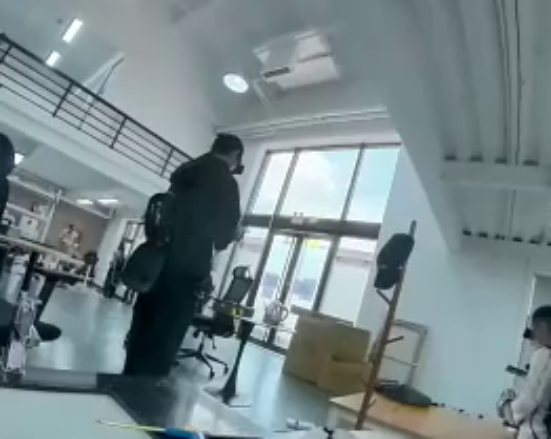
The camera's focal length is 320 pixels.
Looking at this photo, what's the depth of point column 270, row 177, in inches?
Approximately 287.1 inches.

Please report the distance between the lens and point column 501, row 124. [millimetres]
Point column 501, row 124 sits about 2042 millimetres away.

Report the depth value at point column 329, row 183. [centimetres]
626.5 centimetres or so.

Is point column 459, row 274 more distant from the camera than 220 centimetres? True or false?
true

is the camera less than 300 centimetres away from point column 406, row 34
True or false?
true

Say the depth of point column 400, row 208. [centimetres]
Somewhere near 484.7 centimetres.

